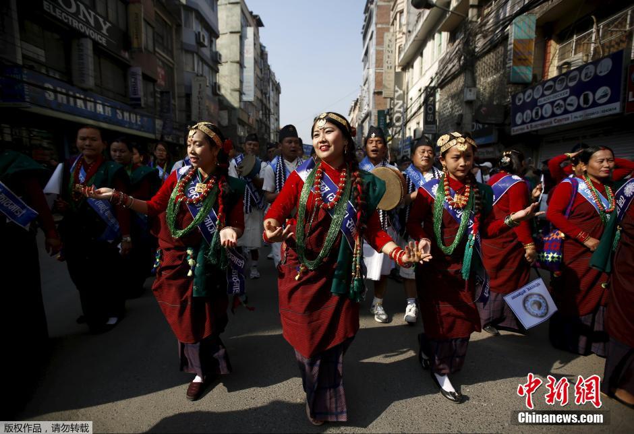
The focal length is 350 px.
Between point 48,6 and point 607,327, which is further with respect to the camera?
point 48,6

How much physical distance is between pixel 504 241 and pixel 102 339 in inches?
163

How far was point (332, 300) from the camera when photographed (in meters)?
2.21

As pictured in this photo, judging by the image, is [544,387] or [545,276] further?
[545,276]

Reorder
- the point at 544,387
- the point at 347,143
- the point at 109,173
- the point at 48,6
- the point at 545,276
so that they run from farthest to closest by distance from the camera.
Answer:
the point at 48,6 > the point at 545,276 > the point at 109,173 > the point at 544,387 > the point at 347,143

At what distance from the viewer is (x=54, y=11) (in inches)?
428

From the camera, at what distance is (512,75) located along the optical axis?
10727 millimetres

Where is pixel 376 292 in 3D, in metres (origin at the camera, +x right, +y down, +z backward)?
(0.69, 0.88, -4.07)

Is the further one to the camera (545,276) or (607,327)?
(545,276)

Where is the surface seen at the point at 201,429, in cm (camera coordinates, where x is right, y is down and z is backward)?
(-75, 138, -227)

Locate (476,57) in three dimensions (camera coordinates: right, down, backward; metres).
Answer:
(6.61, -6.61, -14.50)

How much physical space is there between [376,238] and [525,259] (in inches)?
86.4

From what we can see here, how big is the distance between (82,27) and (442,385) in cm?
1540

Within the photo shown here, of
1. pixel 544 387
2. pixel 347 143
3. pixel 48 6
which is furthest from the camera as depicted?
pixel 48 6

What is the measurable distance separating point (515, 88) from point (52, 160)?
13.9 m

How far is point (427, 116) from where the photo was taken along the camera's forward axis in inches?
757

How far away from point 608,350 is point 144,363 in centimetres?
370

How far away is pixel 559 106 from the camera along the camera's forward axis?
29.4ft

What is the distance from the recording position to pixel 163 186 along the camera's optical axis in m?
2.66

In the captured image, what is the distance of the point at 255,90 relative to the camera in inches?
1831

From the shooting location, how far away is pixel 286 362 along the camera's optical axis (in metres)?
3.07

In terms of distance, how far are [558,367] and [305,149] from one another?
34.0ft

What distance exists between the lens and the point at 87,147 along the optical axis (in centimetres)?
332
